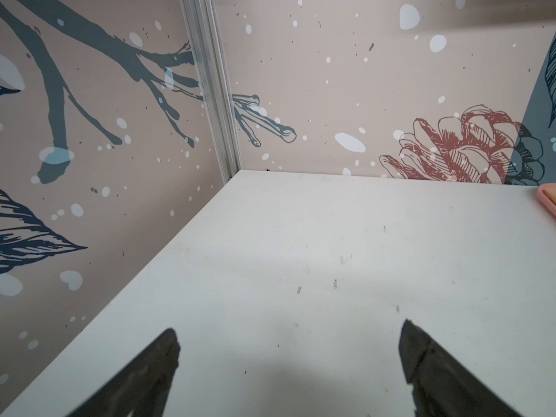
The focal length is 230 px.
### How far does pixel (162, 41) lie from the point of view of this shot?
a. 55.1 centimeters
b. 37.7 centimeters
b.

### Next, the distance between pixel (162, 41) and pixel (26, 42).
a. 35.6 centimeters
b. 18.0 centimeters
b.

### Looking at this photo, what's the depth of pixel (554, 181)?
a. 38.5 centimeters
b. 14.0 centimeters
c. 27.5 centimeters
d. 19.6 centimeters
a.

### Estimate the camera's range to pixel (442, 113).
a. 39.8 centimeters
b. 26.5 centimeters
a.

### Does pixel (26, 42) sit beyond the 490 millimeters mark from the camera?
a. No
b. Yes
a.

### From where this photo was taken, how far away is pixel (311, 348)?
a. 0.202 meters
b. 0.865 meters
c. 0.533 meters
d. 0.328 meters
a.

